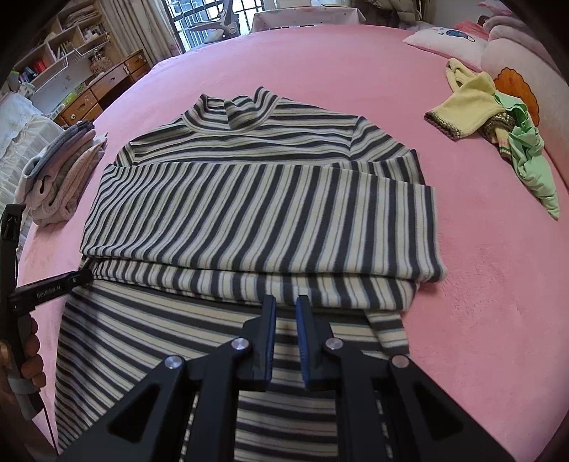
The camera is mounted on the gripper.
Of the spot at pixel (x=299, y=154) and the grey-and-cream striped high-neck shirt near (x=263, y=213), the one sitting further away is the spot at pixel (x=299, y=154).
